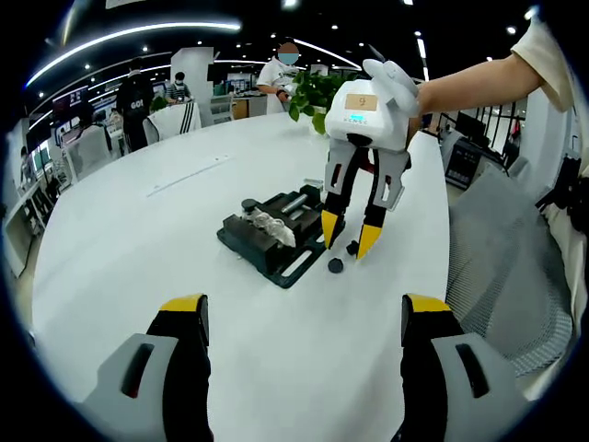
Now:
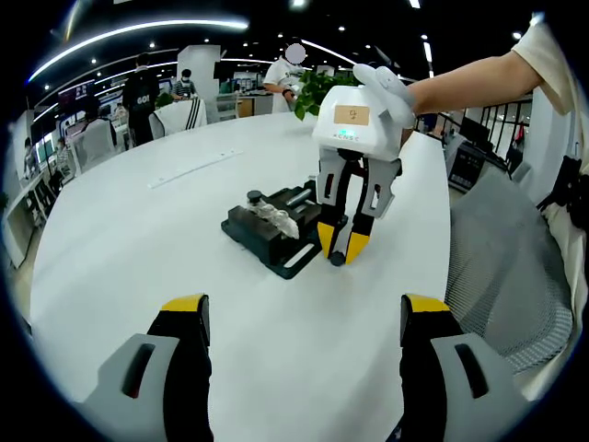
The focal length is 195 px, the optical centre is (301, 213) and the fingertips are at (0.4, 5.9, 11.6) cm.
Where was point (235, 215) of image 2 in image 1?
[230, 224]
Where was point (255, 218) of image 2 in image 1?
[251, 227]
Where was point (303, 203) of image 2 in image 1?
[299, 208]
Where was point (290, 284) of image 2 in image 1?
[288, 293]
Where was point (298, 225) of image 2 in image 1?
[294, 233]
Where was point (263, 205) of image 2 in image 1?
[258, 214]
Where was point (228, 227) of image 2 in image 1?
[224, 236]
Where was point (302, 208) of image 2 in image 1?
[298, 214]
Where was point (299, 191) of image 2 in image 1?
[295, 197]
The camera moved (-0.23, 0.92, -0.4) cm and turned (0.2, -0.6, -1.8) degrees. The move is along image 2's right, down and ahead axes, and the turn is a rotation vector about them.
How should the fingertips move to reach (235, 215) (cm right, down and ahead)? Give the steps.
Same point in image 1: (230, 224)
Lens distortion: small
Without the rotation = (230, 224) rotated by (-0.2, 0.6, 1.8) degrees = (232, 222)
Parallax in y = 222 - 215 = 7 px, too small to triangulate
Estimated depth ~ 23.2 cm
Right of the camera ~ -8.2 cm
Down from the camera ~ 0.2 cm
Offset = (right, down, depth) - fingertips = (-8.2, 0.2, 23.2) - (0.4, 5.9, 11.6) = (-8.6, -5.7, 11.6) cm
Between the fingers? no
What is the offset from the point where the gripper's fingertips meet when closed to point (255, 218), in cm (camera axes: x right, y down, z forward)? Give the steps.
Same point in image 1: (251, 227)
Lens distortion: small
Without the rotation = (251, 227) rotated by (-0.2, 0.6, 1.8) degrees = (253, 226)
Parallax in y = 226 - 218 = 8 px, too small to triangulate
Estimated depth ~ 22.6 cm
Right of the camera = (x - centre x) * depth / focal length = (255 - 301) * 22.6 / 195 = -5.3 cm
Down from the camera = (y - centre y) * depth / focal length = (218 - 213) * 22.6 / 195 = 0.6 cm
Offset = (right, down, depth) - fingertips = (-5.3, 0.6, 22.6) - (0.4, 5.9, 11.6) = (-5.7, -5.3, 11.0) cm
Between the fingers? no
